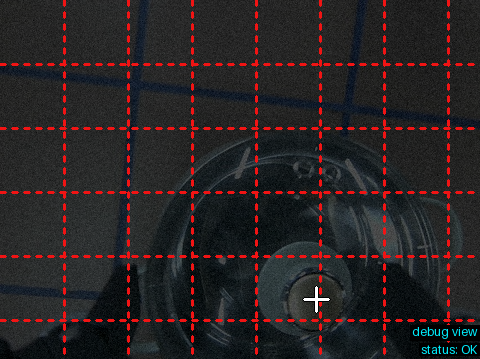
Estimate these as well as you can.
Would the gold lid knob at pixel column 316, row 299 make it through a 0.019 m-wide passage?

No.

